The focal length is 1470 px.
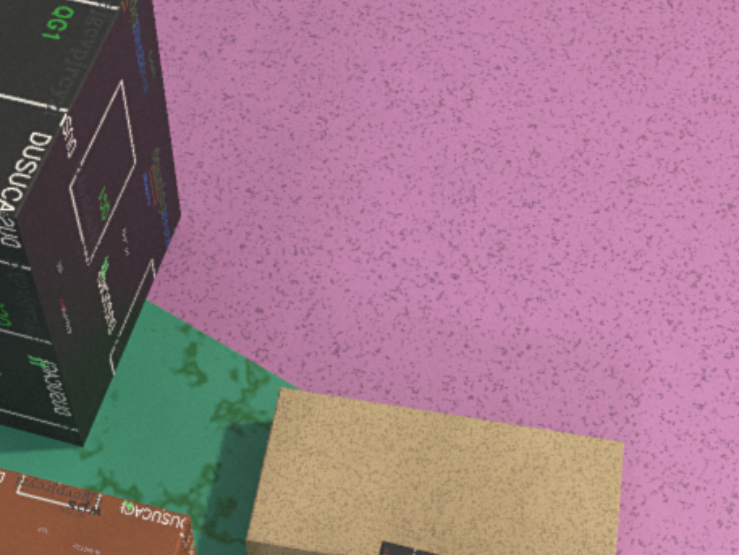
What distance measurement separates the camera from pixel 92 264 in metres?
0.69

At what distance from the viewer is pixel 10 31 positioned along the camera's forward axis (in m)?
0.63

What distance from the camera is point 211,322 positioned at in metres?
0.79

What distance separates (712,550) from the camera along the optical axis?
723mm

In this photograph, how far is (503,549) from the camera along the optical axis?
0.68m

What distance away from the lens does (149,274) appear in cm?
78.7

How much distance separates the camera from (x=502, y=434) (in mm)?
713

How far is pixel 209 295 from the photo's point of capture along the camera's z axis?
0.80 meters

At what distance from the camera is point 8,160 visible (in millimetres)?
591
